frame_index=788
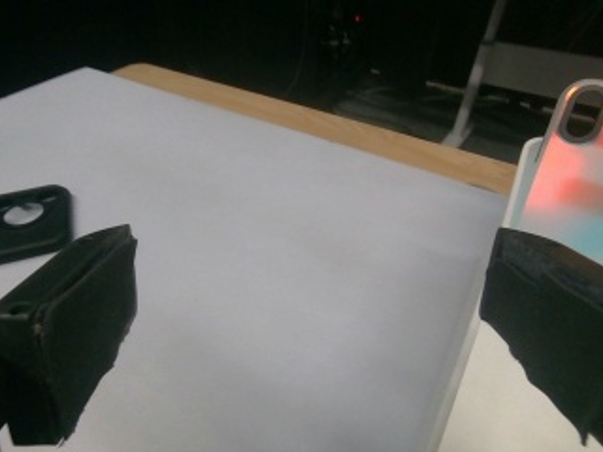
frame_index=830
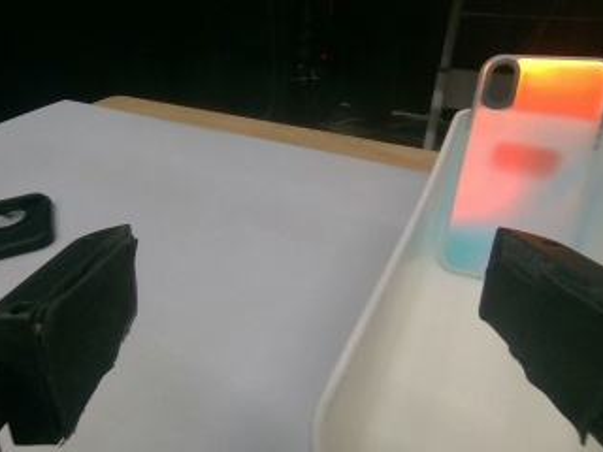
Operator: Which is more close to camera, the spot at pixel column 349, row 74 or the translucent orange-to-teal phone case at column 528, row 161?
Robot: the translucent orange-to-teal phone case at column 528, row 161
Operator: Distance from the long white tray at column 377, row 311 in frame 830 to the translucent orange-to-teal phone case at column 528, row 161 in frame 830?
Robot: 19.0 centimeters
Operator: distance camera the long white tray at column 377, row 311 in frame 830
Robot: 14.9 centimeters
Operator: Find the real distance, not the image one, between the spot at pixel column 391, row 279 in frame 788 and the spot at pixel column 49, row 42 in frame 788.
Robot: 125.6 centimeters
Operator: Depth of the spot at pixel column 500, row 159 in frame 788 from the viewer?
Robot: 165.9 centimeters
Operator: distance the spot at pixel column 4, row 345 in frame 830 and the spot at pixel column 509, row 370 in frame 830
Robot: 24.1 centimeters
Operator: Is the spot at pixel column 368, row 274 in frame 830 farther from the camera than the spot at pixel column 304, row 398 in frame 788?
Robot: yes
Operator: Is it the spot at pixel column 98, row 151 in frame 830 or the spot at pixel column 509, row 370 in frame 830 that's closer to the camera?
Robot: the spot at pixel column 509, row 370 in frame 830
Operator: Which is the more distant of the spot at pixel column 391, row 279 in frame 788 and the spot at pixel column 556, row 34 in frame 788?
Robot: the spot at pixel column 556, row 34 in frame 788
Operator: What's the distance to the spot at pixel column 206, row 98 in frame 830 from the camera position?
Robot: 159.2 centimeters
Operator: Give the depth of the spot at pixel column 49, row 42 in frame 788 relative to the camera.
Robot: 110.2 centimeters
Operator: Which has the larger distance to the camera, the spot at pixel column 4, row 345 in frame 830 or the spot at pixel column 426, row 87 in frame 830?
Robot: the spot at pixel column 426, row 87 in frame 830
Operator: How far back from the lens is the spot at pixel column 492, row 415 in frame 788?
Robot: 22.3 centimeters
